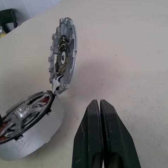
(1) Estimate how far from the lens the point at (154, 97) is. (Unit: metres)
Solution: About 0.162 metres
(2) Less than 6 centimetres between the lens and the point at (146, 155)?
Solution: No
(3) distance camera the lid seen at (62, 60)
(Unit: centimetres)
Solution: About 15.7 centimetres
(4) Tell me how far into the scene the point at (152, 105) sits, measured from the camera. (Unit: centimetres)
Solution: About 15.6 centimetres
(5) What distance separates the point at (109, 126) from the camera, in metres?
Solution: About 0.069 metres
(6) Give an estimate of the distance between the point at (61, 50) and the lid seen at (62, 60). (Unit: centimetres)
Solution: About 1.5 centimetres
